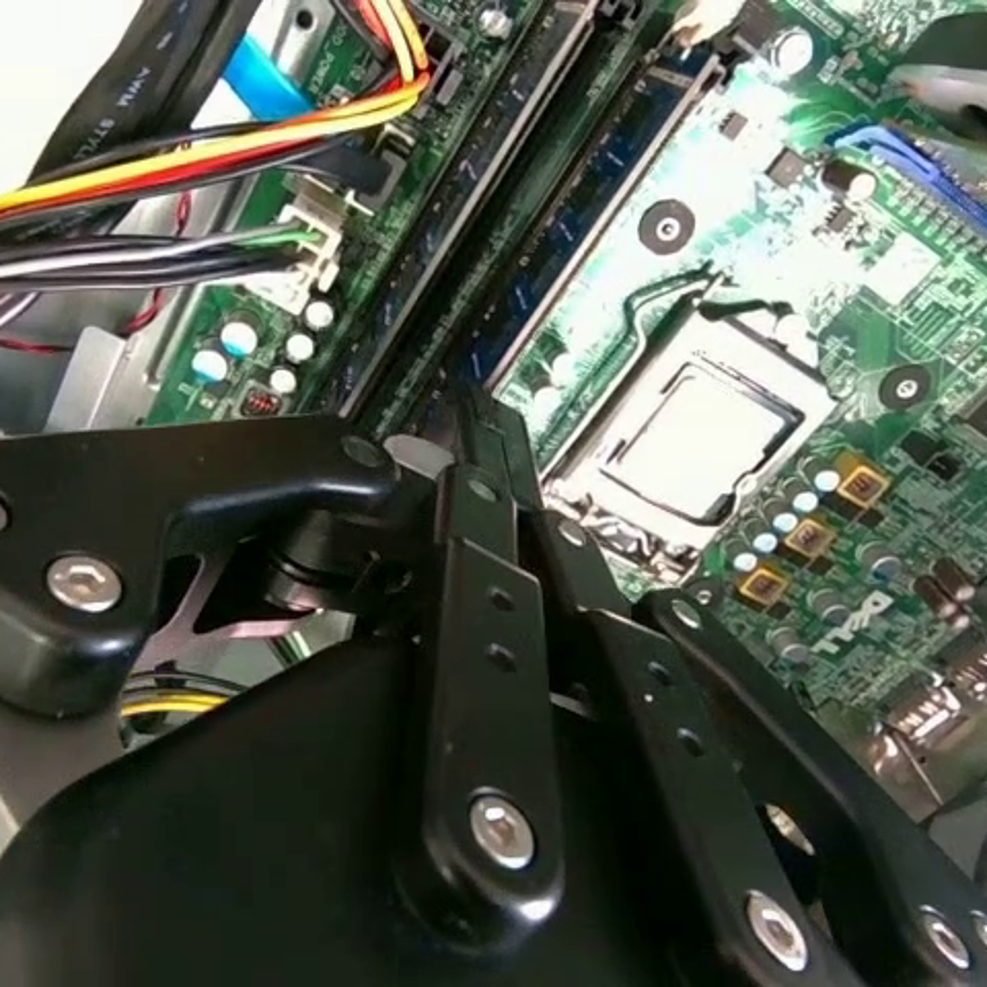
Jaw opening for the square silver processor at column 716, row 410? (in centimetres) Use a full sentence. Width-wise, the square silver processor at column 716, row 410 comes in at 5.5 cm.
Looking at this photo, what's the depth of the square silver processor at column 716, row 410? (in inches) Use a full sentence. The range from the camera to the square silver processor at column 716, row 410 is 7.6 in.
